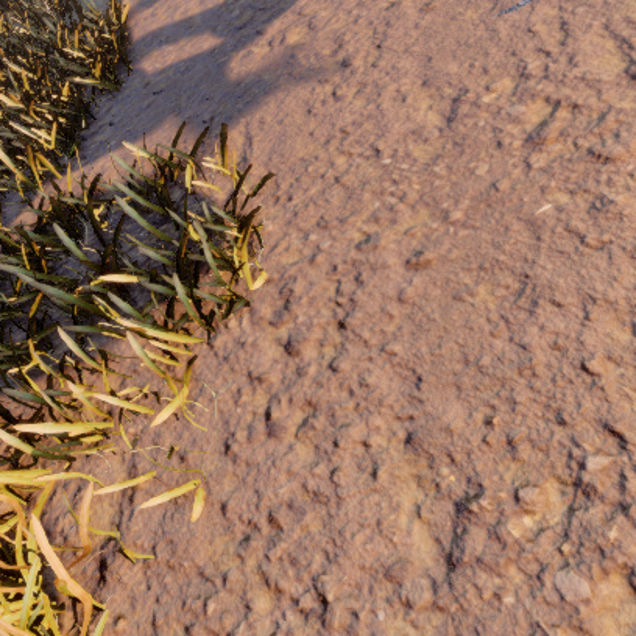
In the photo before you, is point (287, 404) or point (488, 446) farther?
point (287, 404)

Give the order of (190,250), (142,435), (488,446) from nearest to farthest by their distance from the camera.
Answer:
(488,446) → (142,435) → (190,250)

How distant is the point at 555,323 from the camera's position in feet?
13.1

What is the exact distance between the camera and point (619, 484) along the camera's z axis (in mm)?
3115

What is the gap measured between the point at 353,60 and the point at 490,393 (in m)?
6.02

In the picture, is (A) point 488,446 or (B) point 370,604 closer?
(B) point 370,604

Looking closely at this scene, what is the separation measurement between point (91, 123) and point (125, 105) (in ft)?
2.36

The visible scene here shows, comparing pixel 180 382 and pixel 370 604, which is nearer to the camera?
pixel 370 604

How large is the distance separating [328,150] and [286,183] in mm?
714

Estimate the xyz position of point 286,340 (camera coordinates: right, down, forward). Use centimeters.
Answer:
(-29, 24, 509)

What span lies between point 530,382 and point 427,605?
71.6 inches

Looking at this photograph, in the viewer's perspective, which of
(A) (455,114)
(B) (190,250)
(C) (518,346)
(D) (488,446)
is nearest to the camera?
(D) (488,446)

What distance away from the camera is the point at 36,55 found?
39.9 ft

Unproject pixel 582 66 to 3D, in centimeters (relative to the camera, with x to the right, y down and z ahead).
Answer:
(313, -295, 566)

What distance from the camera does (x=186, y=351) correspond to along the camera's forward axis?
17.7ft

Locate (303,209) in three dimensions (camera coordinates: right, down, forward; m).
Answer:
(-0.13, -1.29, 6.21)

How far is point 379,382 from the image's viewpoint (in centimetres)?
436

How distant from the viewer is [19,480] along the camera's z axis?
16.1 feet

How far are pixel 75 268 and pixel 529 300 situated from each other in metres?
6.01

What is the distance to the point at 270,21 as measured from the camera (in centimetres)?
970

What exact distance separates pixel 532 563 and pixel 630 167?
3.81 m

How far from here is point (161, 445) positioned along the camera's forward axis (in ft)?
16.1

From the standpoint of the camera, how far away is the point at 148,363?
4.97 metres
